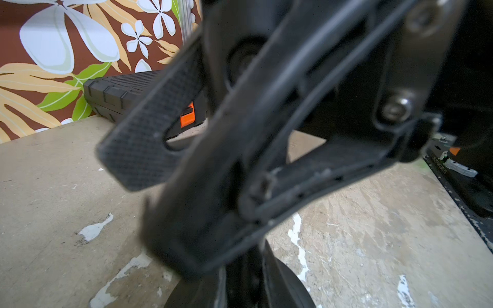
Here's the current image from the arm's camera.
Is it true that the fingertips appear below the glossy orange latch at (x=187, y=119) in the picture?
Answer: Yes
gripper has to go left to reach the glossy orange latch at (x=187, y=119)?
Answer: Yes
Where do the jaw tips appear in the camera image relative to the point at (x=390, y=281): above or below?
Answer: Above
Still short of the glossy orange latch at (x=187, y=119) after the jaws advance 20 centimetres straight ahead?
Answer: Yes
